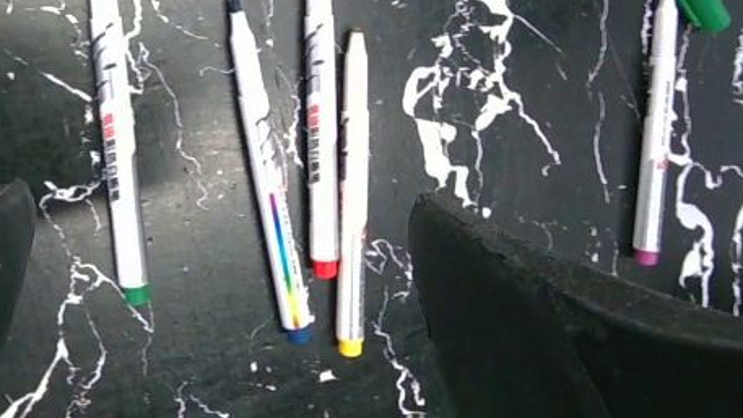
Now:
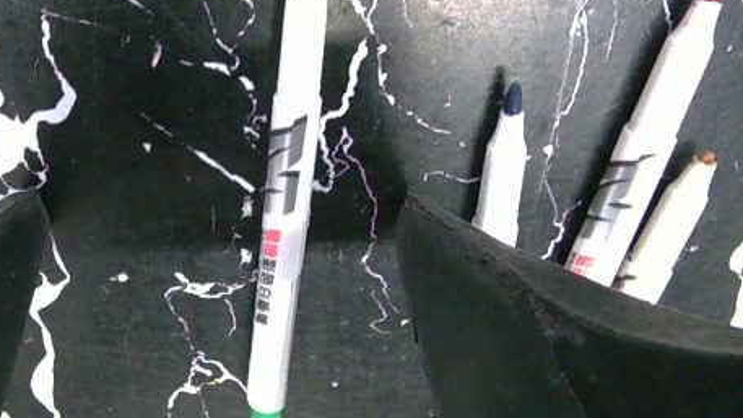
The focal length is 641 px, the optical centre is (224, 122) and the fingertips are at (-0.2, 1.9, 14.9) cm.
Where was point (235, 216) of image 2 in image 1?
[81, 123]
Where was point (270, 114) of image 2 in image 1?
[91, 39]
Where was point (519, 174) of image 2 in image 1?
[257, 61]
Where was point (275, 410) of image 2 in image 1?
[143, 285]
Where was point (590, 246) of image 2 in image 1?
[314, 97]
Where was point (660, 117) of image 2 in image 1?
[318, 2]
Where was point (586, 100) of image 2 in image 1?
[279, 5]
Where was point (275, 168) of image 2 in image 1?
[101, 73]
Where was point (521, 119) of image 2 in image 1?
[244, 17]
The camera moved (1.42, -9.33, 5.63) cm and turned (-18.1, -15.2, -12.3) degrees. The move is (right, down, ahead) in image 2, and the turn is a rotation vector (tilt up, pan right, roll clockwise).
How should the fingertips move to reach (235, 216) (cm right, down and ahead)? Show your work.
Match in image 1: (81, 123)
Lens distortion: small
Corrected for the turn = (81, 123) rotated by (18.1, 15.2, 12.3) degrees = (276, -97)
Disparity in y = -97 - 216 = -313 px
Pixels from centre = -97 - 122 = -219 px
Depth = (focal length · move down - pixels from centre · move ahead) / disparity = (641 · (-9.33) - (-219) · 5.63) / (-313) = (-5980.53 - (-1232.97)) / (-313) = -4747.56 / (-313) = 15.2 cm
Right of the camera = (x - centre x) · depth / focal length = (235 - 224) · 15.2 / 641 = 0.3 cm
Down from the camera = (y - centre y) · depth / focal length = (216 - 122) · 15.2 / 641 = 2.2 cm
From the fingertips = (right, down, depth) - fingertips = (0.3, 2.2, 15.2) - (-0.2, 1.9, 14.9) = (0.5, 0.3, 0.3) cm
If I closed now, would that point be between the fingertips? yes
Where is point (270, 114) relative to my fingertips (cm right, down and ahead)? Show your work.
Match in image 1: (91, 39)
Lens distortion: small
Corrected for the turn = (91, 39) rotated by (18.1, 15.2, 12.3) degrees = (304, -191)
Disparity in y = -191 - 114 = -305 px
Pixels from centre = -191 - 122 = -313 px
Depth = (focal length · move down - pixels from centre · move ahead) / disparity = (641 · (-9.33) - (-313) · 5.63) / (-305) = (-5980.53 - (-1762.19)) / (-305) = -4218.34 / (-305) = 13.8 cm
Right of the camera = (x - centre x) · depth / focal length = (270 - 224) · 13.8 / 641 = 1.0 cm
Down from the camera = (y - centre y) · depth / focal length = (114 - 122) · 13.8 / 641 = -0.2 cm
From the fingertips = (right, down, depth) - fingertips = (1.0, -0.2, 13.8) - (-0.2, 1.9, 14.9) = (1.2, -2.1, -1.1) cm
If I closed now, would that point be between the fingertips? no
